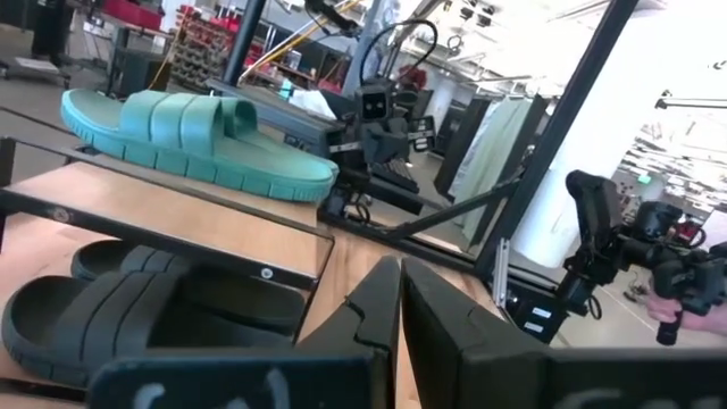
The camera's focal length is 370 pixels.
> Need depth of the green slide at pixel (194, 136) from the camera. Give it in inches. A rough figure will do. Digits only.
12
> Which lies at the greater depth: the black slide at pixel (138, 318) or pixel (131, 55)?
pixel (131, 55)
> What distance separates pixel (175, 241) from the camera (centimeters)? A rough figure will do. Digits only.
23
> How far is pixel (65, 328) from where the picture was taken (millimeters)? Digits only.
251
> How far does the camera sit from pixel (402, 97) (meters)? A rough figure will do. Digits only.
0.57
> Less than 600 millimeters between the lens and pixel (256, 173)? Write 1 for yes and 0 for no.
1
